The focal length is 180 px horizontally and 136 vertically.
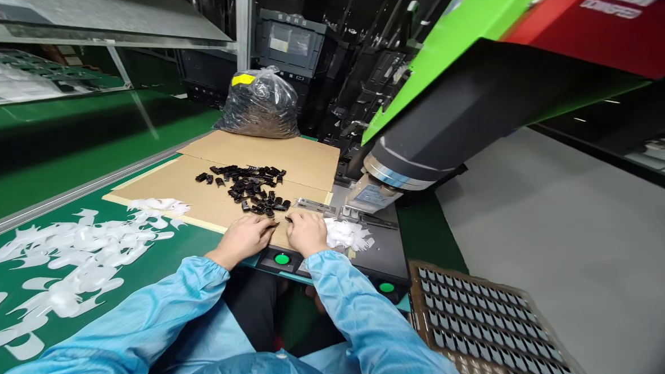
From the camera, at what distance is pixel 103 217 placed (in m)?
0.339

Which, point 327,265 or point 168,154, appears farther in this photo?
point 168,154

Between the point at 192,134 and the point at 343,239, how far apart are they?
1545mm

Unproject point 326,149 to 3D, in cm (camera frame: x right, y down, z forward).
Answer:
(-4.0, -26.5, 96.7)

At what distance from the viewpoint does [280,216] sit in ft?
1.647

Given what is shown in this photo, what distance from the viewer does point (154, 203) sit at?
0.399 meters

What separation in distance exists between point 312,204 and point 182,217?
1.173 ft

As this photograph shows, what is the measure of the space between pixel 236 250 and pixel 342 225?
311mm

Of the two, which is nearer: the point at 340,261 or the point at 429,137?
the point at 429,137

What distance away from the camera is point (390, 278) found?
511mm

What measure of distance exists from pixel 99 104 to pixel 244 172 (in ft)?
3.470

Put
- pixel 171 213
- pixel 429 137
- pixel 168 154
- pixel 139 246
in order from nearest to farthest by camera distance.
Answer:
pixel 429 137 → pixel 139 246 → pixel 171 213 → pixel 168 154

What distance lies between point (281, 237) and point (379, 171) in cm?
32.4

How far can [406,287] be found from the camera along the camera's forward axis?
0.539m

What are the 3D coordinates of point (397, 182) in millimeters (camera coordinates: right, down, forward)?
(124, -12, 380)

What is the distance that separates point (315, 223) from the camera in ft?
1.457

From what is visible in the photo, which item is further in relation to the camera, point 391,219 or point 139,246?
point 391,219

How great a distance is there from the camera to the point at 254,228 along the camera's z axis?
37.4 cm

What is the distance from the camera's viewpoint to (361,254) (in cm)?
52.6

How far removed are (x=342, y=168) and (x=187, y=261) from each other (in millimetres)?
682

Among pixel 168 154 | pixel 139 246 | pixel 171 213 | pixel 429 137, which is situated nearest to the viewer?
pixel 429 137

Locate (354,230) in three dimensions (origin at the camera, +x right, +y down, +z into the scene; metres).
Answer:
(0.063, 0.175, 0.559)

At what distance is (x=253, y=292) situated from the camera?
1.462ft
